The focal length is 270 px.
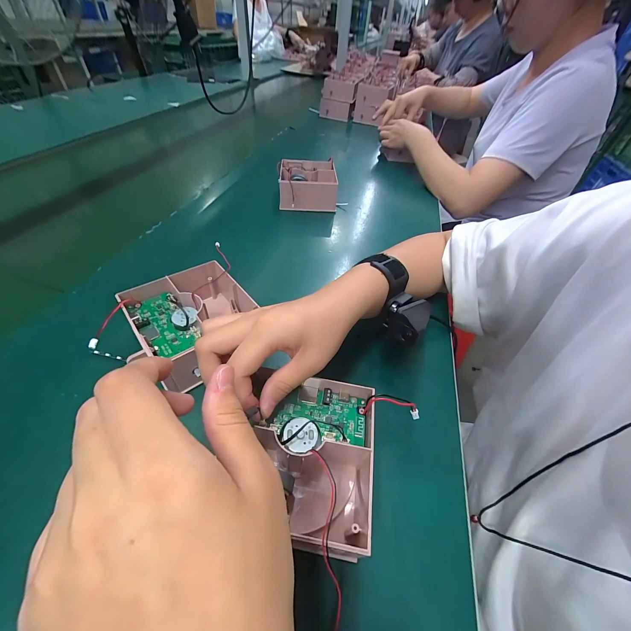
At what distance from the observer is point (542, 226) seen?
0.23 metres

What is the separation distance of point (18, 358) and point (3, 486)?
287mm

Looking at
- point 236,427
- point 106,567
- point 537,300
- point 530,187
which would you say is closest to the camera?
point 106,567

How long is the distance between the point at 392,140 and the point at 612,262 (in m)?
0.59

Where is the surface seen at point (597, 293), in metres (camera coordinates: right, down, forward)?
(0.194, -0.015, 0.189)

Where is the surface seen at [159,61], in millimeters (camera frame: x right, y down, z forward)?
(-856, -1396, 1508)

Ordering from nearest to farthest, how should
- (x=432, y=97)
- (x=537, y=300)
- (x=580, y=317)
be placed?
(x=580, y=317)
(x=537, y=300)
(x=432, y=97)

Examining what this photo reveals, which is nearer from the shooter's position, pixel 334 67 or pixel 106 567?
pixel 106 567

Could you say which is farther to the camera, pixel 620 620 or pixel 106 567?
pixel 620 620

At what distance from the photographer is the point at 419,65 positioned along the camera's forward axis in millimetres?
1279

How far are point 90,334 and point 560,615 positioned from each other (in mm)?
585

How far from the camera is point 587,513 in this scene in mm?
161

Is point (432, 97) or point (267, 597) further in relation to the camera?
point (432, 97)

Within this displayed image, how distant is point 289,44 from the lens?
2077mm

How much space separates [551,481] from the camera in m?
0.18

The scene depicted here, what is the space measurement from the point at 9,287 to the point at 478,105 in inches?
43.14

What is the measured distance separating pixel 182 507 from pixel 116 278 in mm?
447

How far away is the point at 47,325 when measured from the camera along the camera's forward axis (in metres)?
0.41

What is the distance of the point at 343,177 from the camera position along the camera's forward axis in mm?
747

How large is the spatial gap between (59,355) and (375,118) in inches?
33.32

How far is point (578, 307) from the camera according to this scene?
0.656ft

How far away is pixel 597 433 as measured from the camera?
0.16 metres

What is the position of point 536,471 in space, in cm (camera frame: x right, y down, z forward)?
(15.0, 10.6, 18.6)
